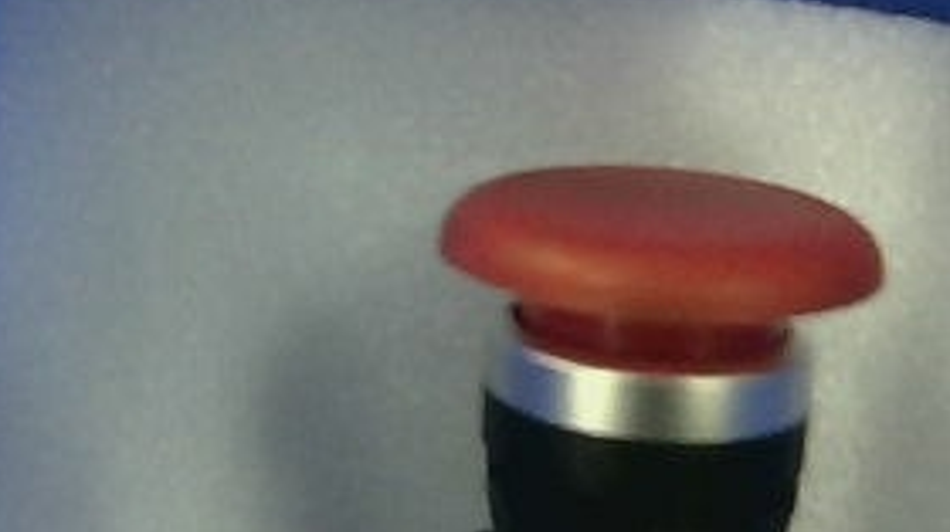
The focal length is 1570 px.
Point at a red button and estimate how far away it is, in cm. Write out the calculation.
Location: (636, 269)
Edges: (444, 256), (881, 281)
Span in the image = √((881 - 444)² + (281 - 256)²) = 438 px
Physical span ≈ 3.6 cm
Distance from the camera = focal length × physical span / span in the image = 1570 × 3.6 / 438 = 12.9 cm
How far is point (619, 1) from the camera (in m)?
0.160
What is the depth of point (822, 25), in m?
0.158
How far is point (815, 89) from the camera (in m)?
0.159
